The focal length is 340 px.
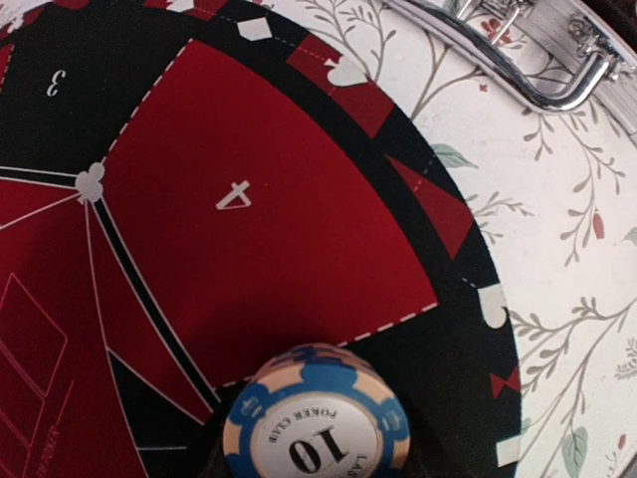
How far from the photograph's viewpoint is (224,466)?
6.2 centimetres

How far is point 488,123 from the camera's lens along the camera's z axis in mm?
109

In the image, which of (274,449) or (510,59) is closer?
(274,449)

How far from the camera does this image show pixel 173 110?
11.2cm

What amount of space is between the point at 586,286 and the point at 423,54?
11.0 cm

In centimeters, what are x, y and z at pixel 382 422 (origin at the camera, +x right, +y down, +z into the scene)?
(1.4, 3.8, 6.1)

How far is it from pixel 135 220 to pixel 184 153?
29 millimetres

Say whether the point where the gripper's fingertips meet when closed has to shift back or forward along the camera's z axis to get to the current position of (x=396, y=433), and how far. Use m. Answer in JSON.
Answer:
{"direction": "back", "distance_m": 0.032}

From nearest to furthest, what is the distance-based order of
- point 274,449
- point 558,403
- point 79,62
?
point 274,449
point 558,403
point 79,62

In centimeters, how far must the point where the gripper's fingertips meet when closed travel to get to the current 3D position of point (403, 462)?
3.7

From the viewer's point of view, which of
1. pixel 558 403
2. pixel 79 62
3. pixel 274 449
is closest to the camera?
pixel 274 449

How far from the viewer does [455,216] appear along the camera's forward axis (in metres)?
0.104

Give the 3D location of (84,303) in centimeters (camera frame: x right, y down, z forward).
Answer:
(-8.7, 2.6, 10.5)

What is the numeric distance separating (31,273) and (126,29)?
0.115 meters

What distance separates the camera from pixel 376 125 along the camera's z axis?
10.8 cm

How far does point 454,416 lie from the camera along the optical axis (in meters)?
0.096

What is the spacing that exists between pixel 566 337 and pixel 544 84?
102mm

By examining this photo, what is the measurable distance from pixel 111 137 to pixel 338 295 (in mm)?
103

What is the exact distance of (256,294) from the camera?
104 mm

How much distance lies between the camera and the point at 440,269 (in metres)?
0.102

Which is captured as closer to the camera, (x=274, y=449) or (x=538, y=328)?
(x=274, y=449)

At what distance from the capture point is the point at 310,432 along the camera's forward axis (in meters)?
0.060

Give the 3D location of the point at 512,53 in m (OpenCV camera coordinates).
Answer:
(0.083, -0.077, 0.112)

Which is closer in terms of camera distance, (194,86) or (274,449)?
(274,449)

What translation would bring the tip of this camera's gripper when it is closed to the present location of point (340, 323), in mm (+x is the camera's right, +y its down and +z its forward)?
(7, -25, 8)

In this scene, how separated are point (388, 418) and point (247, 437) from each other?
0.029 meters

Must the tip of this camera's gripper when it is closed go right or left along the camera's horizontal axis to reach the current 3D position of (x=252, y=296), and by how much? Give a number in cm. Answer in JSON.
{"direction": "left", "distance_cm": 2.0}
